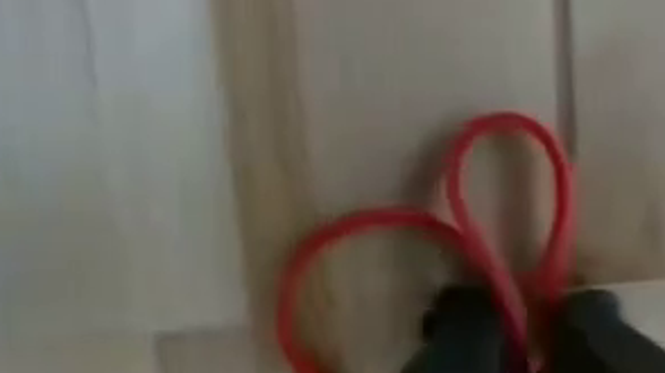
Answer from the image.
- So how far away from us is the point at x=415, y=245 in this picture?
- 0.100 metres
- So how far away from us is the point at x=342, y=369 in this picture?
- 0.104 metres
- So how far away from us is the point at x=32, y=224 in this picture?
- 0.100 metres
- So how far away from us is the point at x=442, y=114 in this picture?
- 0.096 metres
- So how far away from us is the point at x=84, y=159 in this picture?
- 0.098 metres
- So how far away from us is the point at x=614, y=238 in this picture?
- 0.099 metres
